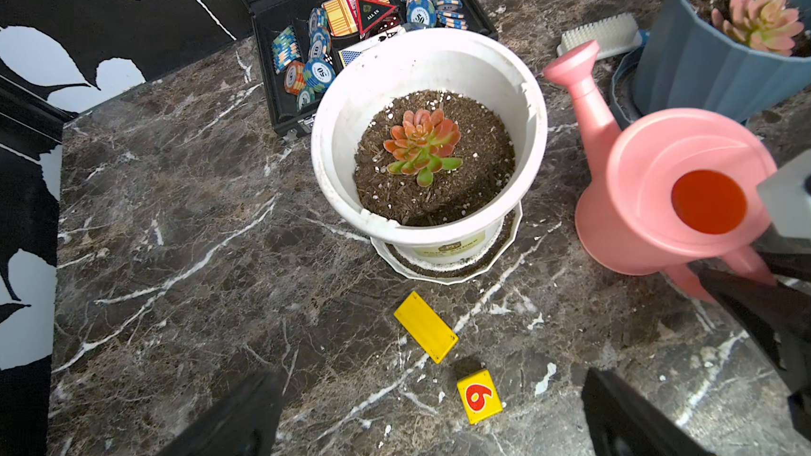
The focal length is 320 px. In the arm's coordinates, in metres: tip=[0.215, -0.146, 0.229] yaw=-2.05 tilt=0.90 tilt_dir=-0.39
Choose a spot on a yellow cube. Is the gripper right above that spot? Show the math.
Yellow cube: at (477, 396)
Where the gripper would land: (457, 366)
Error right in the image ≈ 0.016 m
Error up in the image ≈ -0.019 m
Image right, in the arm's axes = (cos(yaw), sin(yaw)) = (cos(-2.05), sin(-2.05)) = (-0.461, -0.887)
Image up, in the arm's axes = (-sin(yaw), cos(yaw)) = (0.887, -0.461)
Move = error right × image right + error up × image up = 0.016 × (-0.461, -0.887) + (-0.019) × (0.887, -0.461) = (-0.024, -0.005) m
New position = tip + move = (0.215, -0.146) + (-0.024, -0.005) = (0.191, -0.151) m
Length of the move = √((-0.024)² + (-0.005)²) = 0.025 m
Lined up (within 0.02 m)? 0.025 ≥ 0.02, so no
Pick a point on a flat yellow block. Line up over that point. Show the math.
Flat yellow block: at (424, 327)
Where the gripper would land: (457, 366)
Error right in the image ≈ -0.029 m
Error up in the image ≈ 0.031 m
Image right, in the arm's axes = (cos(yaw), sin(yaw)) = (cos(-2.05), sin(-2.05)) = (-0.461, -0.887)
Image up, in the arm's axes = (-sin(yaw), cos(yaw)) = (0.887, -0.461)
Move = error right × image right + error up × image up = -0.029 × (-0.461, -0.887) + 0.031 × (0.887, -0.461) = (0.041, 0.011) m
New position = tip + move = (0.215, -0.146) + (0.041, 0.011) = (0.256, -0.135) m
Length of the move = √(0.041² + 0.011²) = 0.042 m
Lined up already (within 0.02 m)? 0.042 ≥ 0.02, so no
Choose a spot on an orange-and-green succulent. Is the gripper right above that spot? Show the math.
Orange-and-green succulent: at (422, 146)
Where the gripper would land: (457, 366)
Error right in the image ≈ -0.016 m
Error up in the image ≈ 0.144 m
Image right, in the arm's axes = (cos(yaw), sin(yaw)) = (cos(-2.05), sin(-2.05)) = (-0.461, -0.887)
Image up, in the arm's axes = (-sin(yaw), cos(yaw)) = (0.887, -0.461)
Move = error right × image right + error up × image up = -0.016 × (-0.461, -0.887) + 0.144 × (0.887, -0.461) = (0.135, -0.052) m
New position = tip + move = (0.215, -0.146) + (0.135, -0.052) = (0.350, -0.198) m
Length of the move = √(0.135² + (-0.052)²) = 0.145 m
Lined up (within 0.02 m)? 0.145 ≥ 0.02, so no
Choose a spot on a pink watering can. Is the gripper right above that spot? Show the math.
Pink watering can: at (643, 174)
Where the gripper would land: (457, 366)
Error right in the image ≈ 0.134 m
Error up in the image ≈ 0.111 m
Image right, in the arm's axes = (cos(yaw), sin(yaw)) = (cos(-2.05), sin(-2.05)) = (-0.461, -0.887)
Image up, in the arm's axes = (-sin(yaw), cos(yaw)) = (0.887, -0.461)
Move = error right × image right + error up × image up = 0.134 × (-0.461, -0.887) + 0.111 × (0.887, -0.461) = (0.037, -0.170) m
New position = tip + move = (0.215, -0.146) + (0.037, -0.170) = (0.252, -0.316) m
Length of the move = √(0.037² + (-0.170)²) = 0.174 m
Lined up (within 0.02 m)? 0.174 ≥ 0.02, so no
